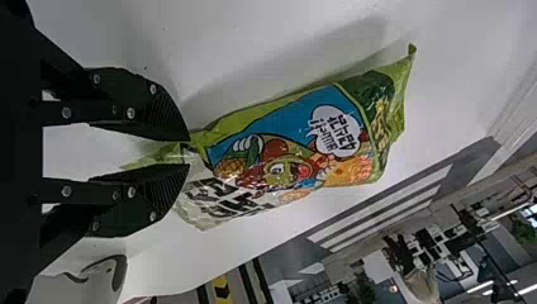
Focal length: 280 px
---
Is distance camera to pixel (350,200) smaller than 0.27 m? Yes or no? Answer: no
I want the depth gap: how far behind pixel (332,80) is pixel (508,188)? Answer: 6.57 m
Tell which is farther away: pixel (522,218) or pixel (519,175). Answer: pixel (522,218)
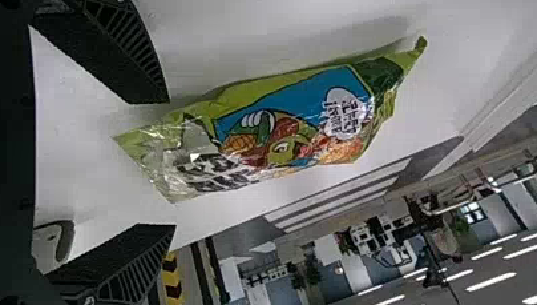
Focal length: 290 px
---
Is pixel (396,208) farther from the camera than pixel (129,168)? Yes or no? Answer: yes
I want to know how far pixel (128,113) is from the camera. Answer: 0.22 m
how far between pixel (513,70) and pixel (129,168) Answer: 0.49 m
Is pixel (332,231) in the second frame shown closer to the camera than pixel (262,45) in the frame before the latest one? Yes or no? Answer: no
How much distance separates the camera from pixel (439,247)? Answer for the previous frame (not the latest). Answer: 8.33 m
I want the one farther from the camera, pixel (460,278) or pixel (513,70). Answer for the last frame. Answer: pixel (460,278)
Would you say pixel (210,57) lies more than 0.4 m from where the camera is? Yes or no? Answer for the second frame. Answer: no
